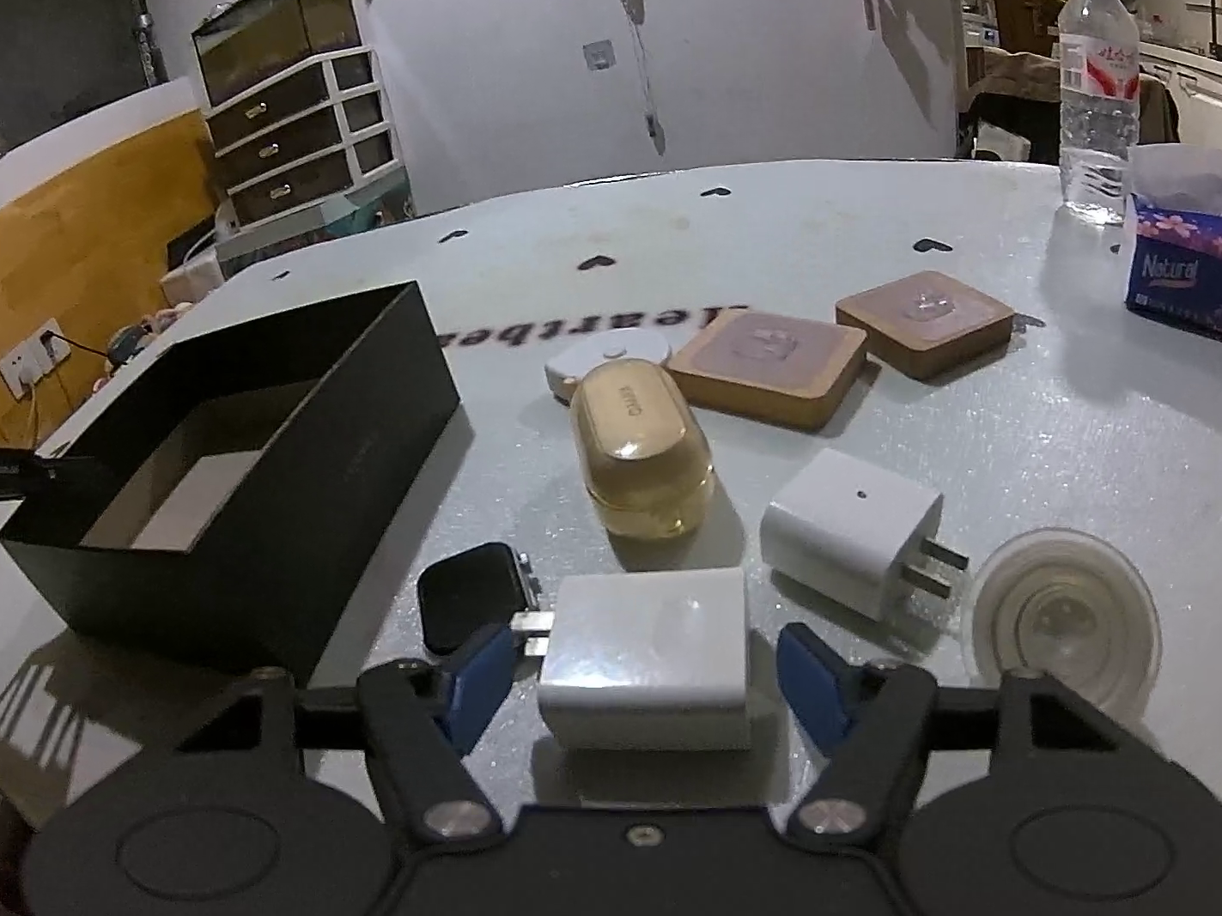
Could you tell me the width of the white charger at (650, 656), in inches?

Best guess: 2.0 inches.

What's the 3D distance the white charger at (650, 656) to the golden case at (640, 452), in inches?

2.7 inches or so.

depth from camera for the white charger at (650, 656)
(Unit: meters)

Approximately 0.152 meters.

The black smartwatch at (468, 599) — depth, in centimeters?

The black smartwatch at (468, 599) sits about 19.7 centimeters away.

